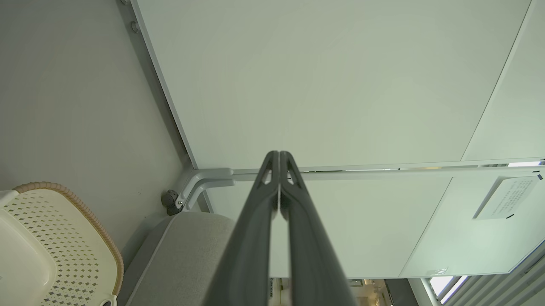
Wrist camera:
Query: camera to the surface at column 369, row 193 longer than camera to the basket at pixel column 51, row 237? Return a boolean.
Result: True
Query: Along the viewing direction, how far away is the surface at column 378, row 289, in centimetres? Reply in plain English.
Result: Along the camera's viewing axis, the surface at column 378, row 289 is 433.6 cm out.
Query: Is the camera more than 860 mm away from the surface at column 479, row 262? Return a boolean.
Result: True
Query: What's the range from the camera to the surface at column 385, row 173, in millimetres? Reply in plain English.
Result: The distance between the lens and the surface at column 385, row 173 is 911 mm.
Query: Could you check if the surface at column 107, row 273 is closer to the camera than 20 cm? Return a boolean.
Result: False
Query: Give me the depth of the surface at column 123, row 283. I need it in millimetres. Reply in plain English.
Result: The estimated depth of the surface at column 123, row 283 from the camera is 532 mm.
